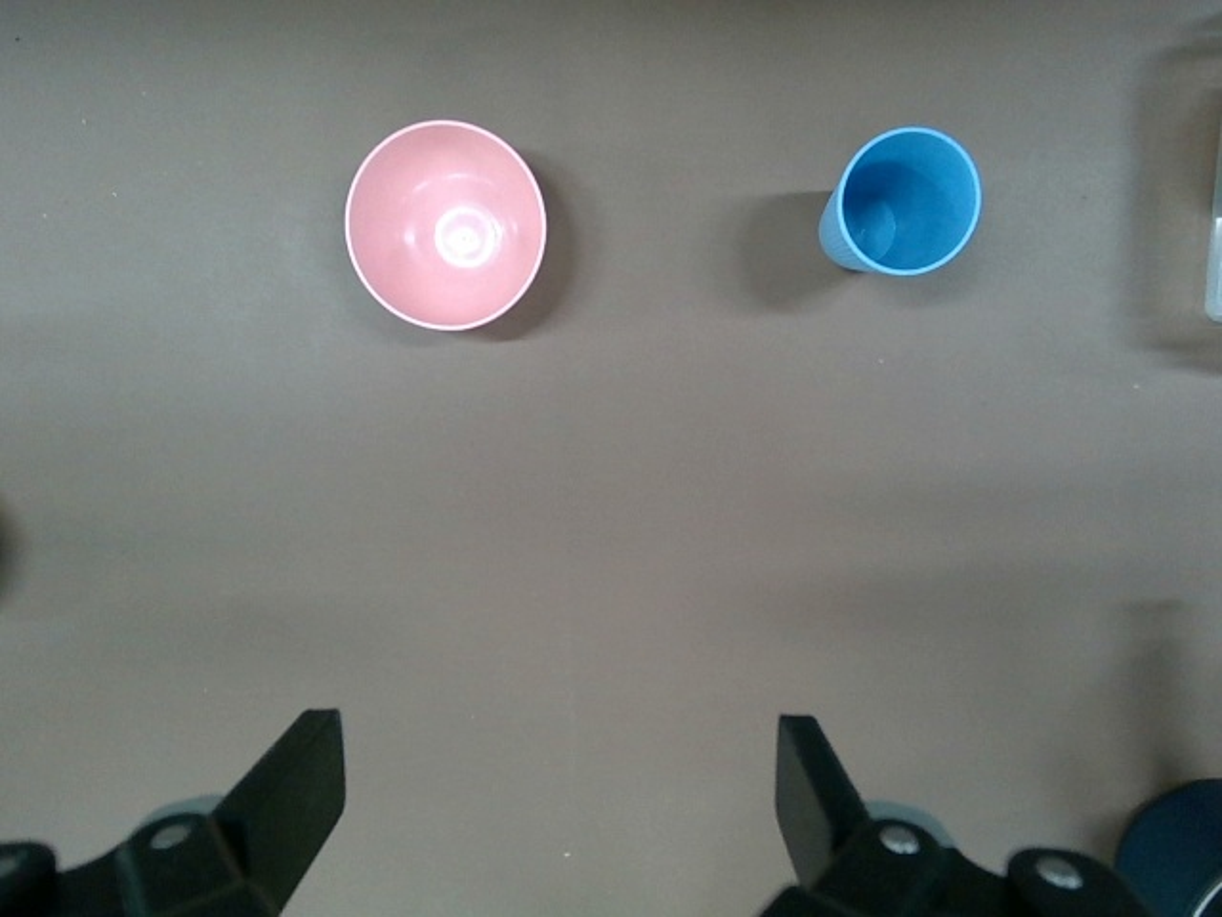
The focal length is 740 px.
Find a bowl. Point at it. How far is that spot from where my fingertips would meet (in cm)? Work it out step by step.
Where the fingertips would meet: pixel (567, 730), depth ≈ 16.4 cm
Bowl: pixel (443, 218), depth ≈ 52.9 cm
Forward = object depth - fingertip depth = 52.9 - 16.4 = 36.5 cm
Right of the fingertips ≈ -11.3 cm
Down from the fingertips ≈ -23.4 cm
Straight-line distance = sqrt(forward^2 + right^2 + down^2) = sqrt(36.5^2 + (-11.3)^2 + (-23.4)^2) = 44.8 cm
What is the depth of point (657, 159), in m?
0.53
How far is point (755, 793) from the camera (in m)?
0.60
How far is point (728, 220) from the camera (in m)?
0.53
